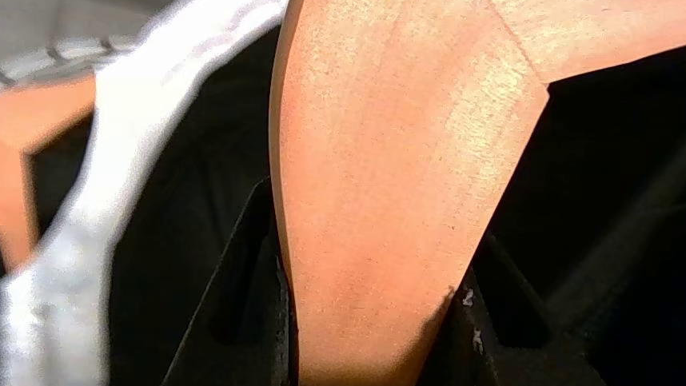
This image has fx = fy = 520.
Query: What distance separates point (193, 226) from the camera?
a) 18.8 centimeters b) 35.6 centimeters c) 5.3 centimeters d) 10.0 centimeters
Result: b) 35.6 centimeters
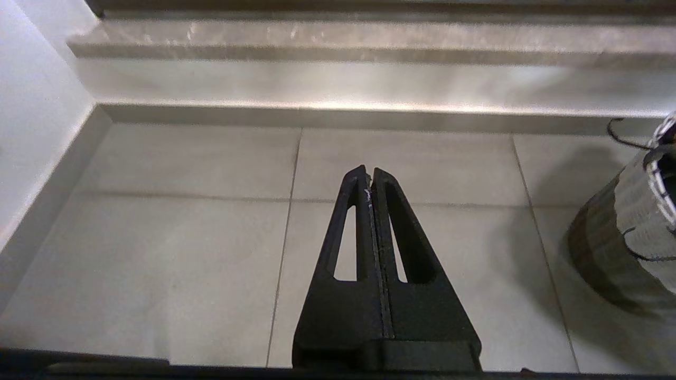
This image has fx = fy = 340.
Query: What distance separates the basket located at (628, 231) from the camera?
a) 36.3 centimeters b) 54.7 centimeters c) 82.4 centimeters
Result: b) 54.7 centimeters
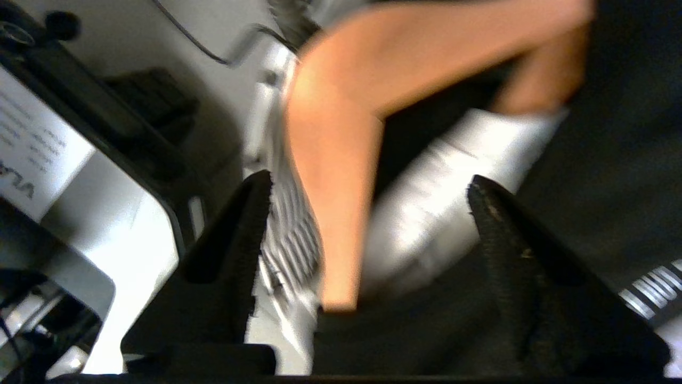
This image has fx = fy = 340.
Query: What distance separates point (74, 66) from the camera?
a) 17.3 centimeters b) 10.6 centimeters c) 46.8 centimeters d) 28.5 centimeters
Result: d) 28.5 centimeters
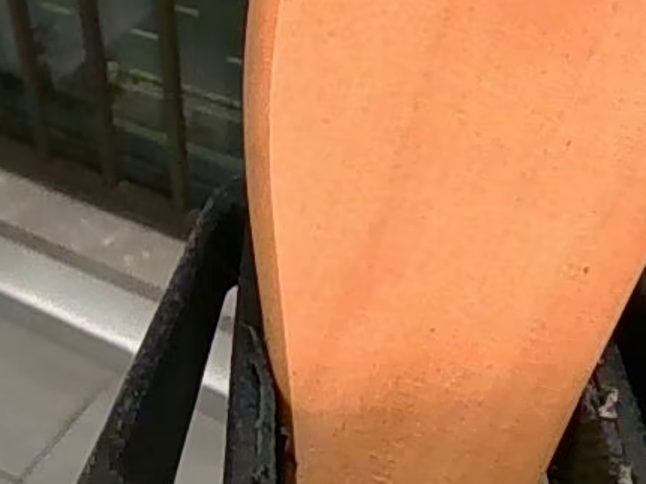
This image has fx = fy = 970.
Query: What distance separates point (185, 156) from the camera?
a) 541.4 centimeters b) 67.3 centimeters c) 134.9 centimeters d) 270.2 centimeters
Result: c) 134.9 centimeters
